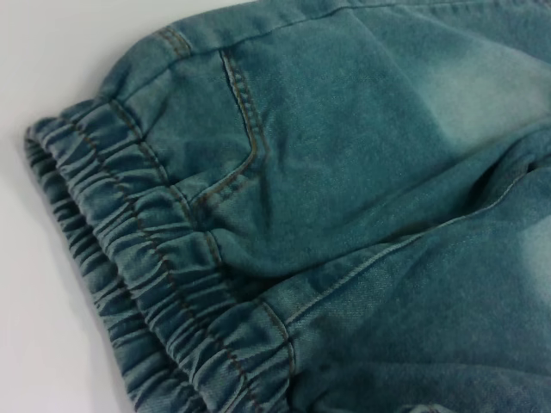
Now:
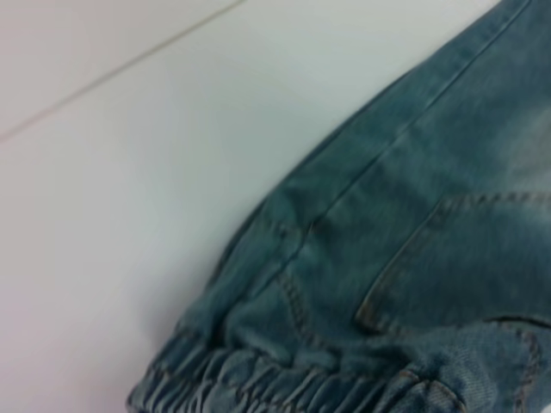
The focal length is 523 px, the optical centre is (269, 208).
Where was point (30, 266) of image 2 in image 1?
out of view
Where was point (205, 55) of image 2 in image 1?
out of view
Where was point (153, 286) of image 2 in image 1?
[65, 30]
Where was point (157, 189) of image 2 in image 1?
out of view
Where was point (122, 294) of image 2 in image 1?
[26, 21]
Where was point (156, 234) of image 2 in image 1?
out of view
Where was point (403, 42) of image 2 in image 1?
out of view
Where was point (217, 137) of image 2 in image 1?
out of view
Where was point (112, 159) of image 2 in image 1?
out of view
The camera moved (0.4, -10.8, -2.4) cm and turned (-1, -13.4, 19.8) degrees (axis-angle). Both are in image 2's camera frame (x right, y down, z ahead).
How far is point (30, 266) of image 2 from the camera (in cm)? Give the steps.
Same point in image 1: out of view, so can't triangulate
Estimated depth: about 30.0 cm
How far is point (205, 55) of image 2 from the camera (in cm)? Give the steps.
Same point in image 1: out of view, so can't triangulate
Estimated depth: about 38.8 cm
